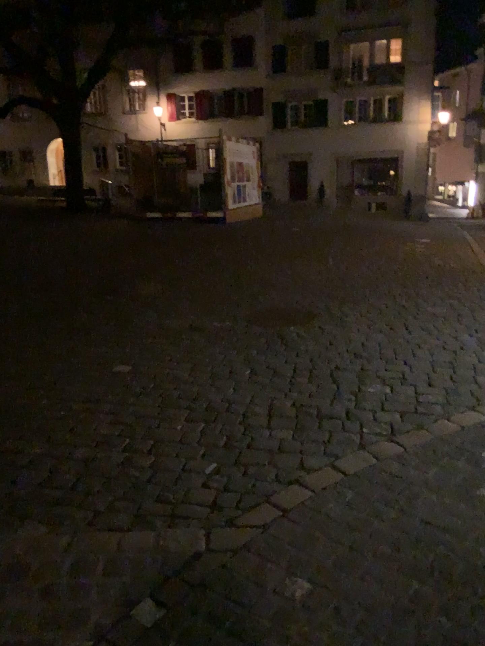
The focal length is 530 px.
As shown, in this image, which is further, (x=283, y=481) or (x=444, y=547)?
(x=283, y=481)

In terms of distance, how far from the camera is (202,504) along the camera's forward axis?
238 centimetres

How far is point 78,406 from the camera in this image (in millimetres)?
3391

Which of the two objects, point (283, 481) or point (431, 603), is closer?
point (431, 603)

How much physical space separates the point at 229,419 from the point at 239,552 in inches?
46.5

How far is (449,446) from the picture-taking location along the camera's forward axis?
270 centimetres

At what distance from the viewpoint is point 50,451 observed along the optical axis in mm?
2871

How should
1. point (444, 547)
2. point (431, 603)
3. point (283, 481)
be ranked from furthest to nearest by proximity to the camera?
point (283, 481) → point (444, 547) → point (431, 603)

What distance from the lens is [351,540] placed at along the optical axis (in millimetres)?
2078

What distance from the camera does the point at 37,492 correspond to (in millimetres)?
2508

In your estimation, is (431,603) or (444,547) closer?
(431,603)

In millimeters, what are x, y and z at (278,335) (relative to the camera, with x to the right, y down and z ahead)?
(314, 170, 4602)

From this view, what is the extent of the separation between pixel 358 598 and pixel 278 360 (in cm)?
234

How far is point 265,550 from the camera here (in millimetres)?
2055

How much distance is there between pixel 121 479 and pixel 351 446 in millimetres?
1179

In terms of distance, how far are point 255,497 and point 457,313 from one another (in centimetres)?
326

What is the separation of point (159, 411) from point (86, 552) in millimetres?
1268

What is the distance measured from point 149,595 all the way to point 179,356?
96.8 inches

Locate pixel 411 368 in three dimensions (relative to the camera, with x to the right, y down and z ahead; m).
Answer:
(1.19, 0.37, 3.72)

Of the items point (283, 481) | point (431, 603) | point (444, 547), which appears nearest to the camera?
point (431, 603)

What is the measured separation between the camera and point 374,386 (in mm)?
3488

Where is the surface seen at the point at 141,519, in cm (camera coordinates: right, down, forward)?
(-43, 88, 229)

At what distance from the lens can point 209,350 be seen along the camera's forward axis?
4.32 meters
